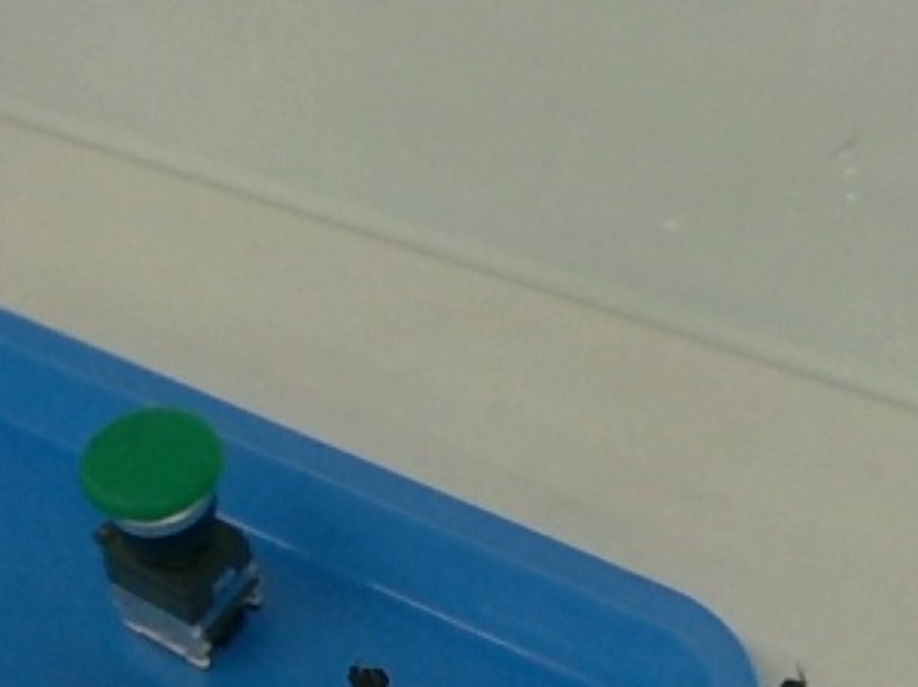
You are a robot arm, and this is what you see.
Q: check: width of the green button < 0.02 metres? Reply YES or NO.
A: NO.
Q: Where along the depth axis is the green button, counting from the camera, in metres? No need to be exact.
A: About 0.32 metres.
